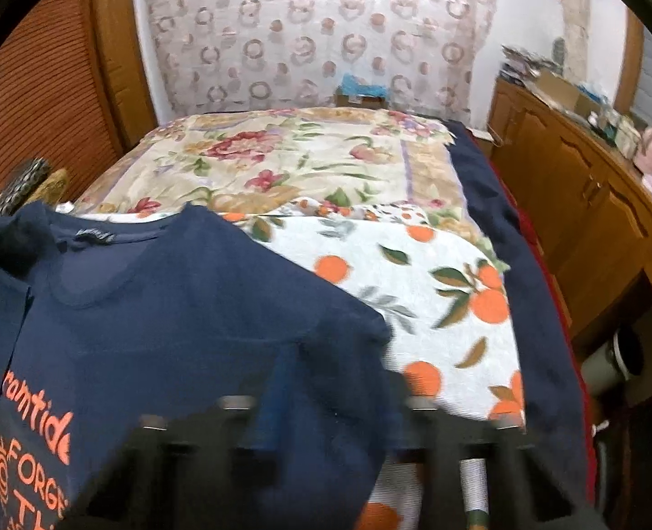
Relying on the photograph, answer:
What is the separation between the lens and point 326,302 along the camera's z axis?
128mm

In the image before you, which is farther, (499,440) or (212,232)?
(212,232)

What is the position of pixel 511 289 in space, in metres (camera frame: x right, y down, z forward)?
(0.350, 0.042, 0.447)

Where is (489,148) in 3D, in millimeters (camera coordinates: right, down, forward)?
(1110, -809, 1565)

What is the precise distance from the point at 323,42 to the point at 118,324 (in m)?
1.88

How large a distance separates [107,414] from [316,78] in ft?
6.34

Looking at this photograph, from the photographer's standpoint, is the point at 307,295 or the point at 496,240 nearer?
the point at 307,295

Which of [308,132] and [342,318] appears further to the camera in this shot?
[308,132]

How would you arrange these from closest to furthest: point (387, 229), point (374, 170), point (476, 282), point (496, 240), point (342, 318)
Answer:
point (342, 318), point (476, 282), point (387, 229), point (496, 240), point (374, 170)

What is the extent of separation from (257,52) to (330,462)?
200.2 cm

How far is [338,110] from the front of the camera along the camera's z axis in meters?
1.07

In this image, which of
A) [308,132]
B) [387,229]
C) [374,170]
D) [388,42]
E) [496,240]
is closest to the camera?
[387,229]

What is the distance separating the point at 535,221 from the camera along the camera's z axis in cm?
113.9

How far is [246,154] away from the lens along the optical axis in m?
0.83

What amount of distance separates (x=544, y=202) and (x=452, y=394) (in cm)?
144.2

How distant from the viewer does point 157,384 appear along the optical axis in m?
0.10

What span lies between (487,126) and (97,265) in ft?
7.16

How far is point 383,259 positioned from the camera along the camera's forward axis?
15.4 centimetres

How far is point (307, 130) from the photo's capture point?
94.4 cm

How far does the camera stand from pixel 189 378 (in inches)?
4.18

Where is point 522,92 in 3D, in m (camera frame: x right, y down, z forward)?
(1.113, -1.008, 1.085)

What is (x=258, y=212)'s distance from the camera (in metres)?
0.60

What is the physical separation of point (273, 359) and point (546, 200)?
4.863 feet
